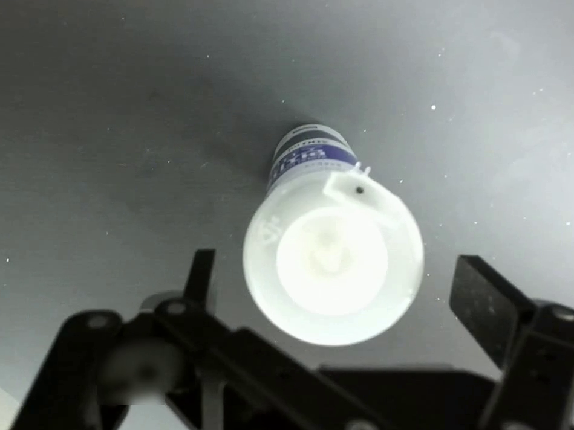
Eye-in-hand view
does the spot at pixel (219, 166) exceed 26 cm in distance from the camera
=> Yes
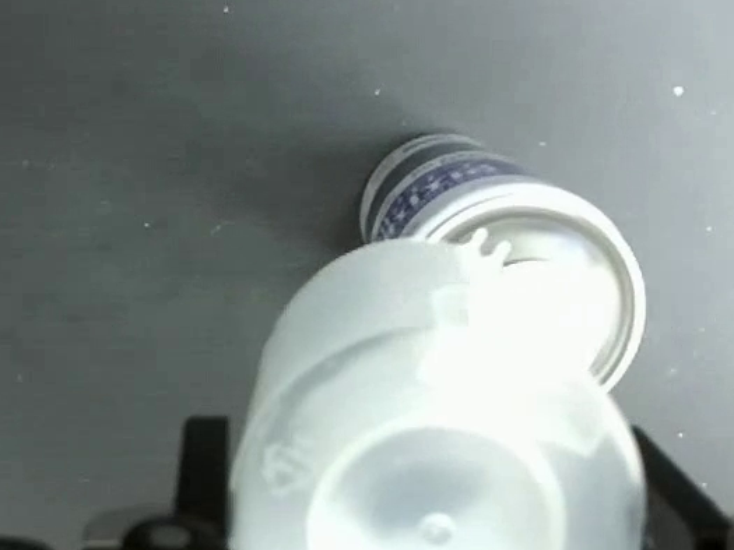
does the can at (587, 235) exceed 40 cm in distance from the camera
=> No
